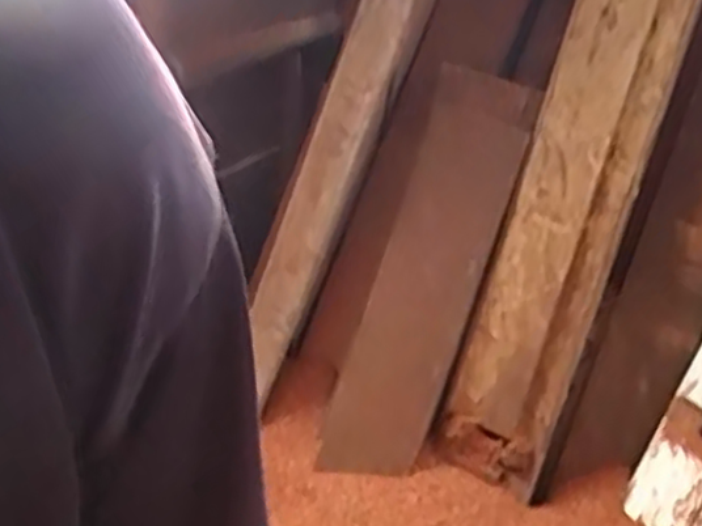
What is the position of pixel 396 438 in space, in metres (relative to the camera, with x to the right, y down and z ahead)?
(0.058, 0.226, 1.152)

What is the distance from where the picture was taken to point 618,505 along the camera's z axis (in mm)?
1072

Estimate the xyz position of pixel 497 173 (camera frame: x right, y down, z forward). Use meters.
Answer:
(0.182, -0.112, 1.115)

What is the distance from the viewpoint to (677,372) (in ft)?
3.435

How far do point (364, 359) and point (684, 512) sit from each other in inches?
16.77

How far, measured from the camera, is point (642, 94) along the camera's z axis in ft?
3.326

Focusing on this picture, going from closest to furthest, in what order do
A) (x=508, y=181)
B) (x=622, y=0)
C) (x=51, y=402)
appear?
(x=51, y=402) < (x=622, y=0) < (x=508, y=181)

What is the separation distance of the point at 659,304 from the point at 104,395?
2.883ft

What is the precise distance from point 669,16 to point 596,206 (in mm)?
226

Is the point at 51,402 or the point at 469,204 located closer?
the point at 51,402

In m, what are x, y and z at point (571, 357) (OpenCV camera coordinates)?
(0.269, 0.116, 1.086)

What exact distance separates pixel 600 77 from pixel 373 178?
31.0 centimetres

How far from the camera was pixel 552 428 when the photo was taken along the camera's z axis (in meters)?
1.104

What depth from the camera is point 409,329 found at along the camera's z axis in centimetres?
115.8

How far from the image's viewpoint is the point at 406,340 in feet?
3.796

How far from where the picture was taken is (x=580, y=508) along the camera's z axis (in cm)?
108.7

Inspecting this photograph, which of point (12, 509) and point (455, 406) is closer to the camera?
point (12, 509)

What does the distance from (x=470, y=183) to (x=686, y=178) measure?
0.858ft

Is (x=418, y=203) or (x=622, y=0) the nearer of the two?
(x=622, y=0)

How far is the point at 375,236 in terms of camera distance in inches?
45.87

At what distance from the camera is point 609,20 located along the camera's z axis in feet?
3.311

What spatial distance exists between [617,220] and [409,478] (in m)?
0.410

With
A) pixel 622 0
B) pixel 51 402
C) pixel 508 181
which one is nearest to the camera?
pixel 51 402
